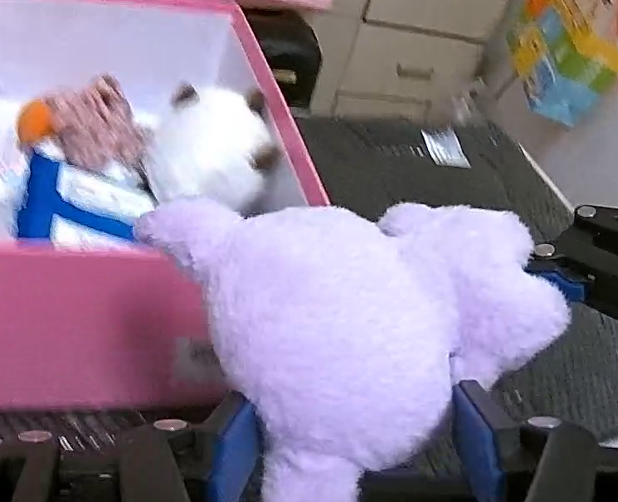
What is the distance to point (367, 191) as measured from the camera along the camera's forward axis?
51.2 cm

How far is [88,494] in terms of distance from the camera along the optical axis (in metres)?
0.09

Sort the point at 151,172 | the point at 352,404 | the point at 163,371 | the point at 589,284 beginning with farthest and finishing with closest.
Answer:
the point at 151,172 → the point at 163,371 → the point at 589,284 → the point at 352,404

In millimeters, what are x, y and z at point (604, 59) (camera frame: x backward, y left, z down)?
(-964, -515, -341)

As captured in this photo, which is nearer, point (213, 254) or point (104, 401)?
point (213, 254)

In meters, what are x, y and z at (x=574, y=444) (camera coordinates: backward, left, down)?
(-0.094, -0.044, 0.033)

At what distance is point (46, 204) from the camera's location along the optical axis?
0.30 meters

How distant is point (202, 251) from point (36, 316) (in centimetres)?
11.3

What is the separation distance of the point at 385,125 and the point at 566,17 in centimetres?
63.9

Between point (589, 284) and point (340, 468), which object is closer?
point (340, 468)

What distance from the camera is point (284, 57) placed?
41.65 inches

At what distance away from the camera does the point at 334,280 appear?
147 mm

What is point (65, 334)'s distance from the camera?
0.25 m

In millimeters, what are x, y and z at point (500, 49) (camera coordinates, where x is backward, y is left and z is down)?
(-1380, -454, -486)

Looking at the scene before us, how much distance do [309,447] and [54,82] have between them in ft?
1.38

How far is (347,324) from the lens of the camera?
14.0cm

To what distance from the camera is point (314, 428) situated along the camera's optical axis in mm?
134

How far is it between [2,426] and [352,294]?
0.22 metres

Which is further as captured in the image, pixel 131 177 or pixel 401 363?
pixel 131 177

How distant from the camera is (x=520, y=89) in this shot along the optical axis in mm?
1314

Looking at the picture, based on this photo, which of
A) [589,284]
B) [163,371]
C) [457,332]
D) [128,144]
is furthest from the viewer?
[128,144]

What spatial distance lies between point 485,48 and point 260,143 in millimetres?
1255

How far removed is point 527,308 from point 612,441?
0.903 ft
